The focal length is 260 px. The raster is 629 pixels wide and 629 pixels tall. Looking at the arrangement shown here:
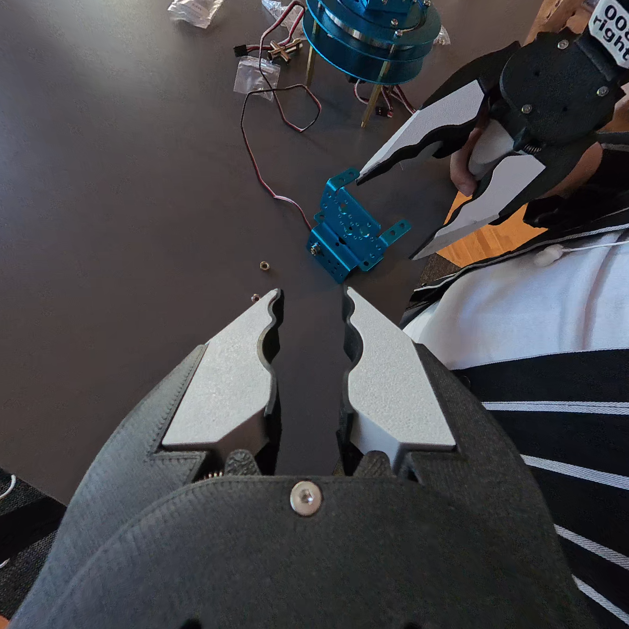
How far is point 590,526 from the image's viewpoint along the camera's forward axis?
13.3 cm

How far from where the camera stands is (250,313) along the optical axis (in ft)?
0.36

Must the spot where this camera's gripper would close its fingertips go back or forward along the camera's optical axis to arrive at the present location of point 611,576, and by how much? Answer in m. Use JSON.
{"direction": "back", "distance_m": 0.027}

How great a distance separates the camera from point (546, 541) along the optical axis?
4.7 centimetres

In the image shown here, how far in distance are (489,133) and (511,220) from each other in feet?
6.77

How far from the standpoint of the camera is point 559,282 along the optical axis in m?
0.19

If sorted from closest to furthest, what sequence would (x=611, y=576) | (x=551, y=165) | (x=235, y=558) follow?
(x=235, y=558) → (x=611, y=576) → (x=551, y=165)

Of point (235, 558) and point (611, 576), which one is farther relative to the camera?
point (611, 576)

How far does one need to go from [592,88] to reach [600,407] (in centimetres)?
19.9

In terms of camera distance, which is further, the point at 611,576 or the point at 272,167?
the point at 272,167

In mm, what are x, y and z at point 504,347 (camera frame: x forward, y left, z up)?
(193, -139, -24)

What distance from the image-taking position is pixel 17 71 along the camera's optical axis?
0.696 feet

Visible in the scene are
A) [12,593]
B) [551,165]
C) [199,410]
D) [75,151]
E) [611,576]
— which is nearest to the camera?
[199,410]

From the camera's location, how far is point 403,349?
0.09m

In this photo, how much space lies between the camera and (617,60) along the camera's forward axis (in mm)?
162

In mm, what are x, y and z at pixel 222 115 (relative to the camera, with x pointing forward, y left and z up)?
(244, 85, 184)

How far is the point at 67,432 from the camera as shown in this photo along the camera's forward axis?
14.6 cm

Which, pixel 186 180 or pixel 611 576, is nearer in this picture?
pixel 611 576

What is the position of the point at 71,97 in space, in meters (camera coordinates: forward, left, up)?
(0.215, 0.198, 0.177)

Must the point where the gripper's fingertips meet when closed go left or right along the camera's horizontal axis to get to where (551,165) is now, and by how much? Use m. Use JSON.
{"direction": "right", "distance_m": 0.163}

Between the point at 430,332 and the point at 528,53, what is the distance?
0.21 meters

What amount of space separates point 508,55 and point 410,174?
103 mm

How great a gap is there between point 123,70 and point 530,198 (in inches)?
13.89

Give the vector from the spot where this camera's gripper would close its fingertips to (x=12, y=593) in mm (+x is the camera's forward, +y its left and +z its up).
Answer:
(660, 928, -874)

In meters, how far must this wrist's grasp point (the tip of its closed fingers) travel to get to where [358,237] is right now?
0.06

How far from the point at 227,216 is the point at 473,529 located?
22.4cm

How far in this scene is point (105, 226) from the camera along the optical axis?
0.615 feet
